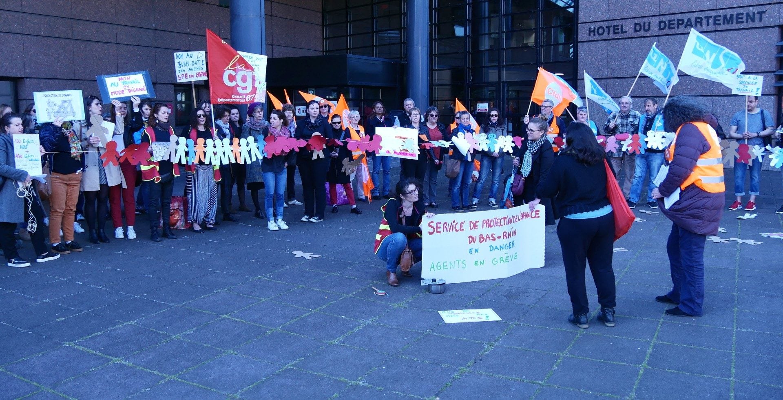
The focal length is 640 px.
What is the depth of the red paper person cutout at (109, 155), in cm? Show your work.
Edge pixels: (114, 140), (114, 166)
True size ≈ 32.9 cm
Size in the image = 166 − 140 = 26 px
Distance = focal length × true size / size in the image = 640 × 32.9 / 26 = 809.8 cm
